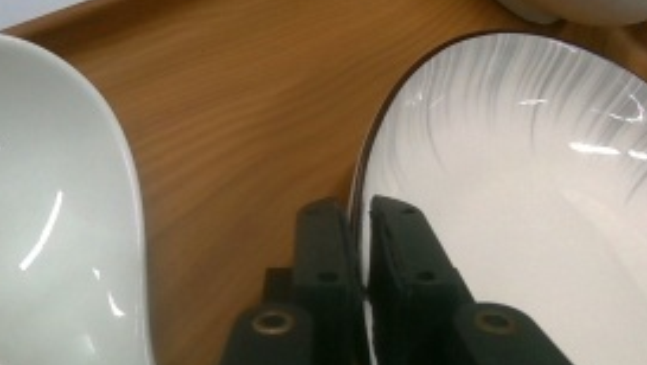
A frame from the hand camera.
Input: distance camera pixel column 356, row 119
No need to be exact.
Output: Approximately 156 mm
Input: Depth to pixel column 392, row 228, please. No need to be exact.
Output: Approximately 86 mm
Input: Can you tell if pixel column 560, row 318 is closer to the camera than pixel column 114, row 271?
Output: No
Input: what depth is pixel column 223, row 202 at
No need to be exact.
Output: Approximately 123 mm
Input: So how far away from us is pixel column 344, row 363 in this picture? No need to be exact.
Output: Approximately 73 mm
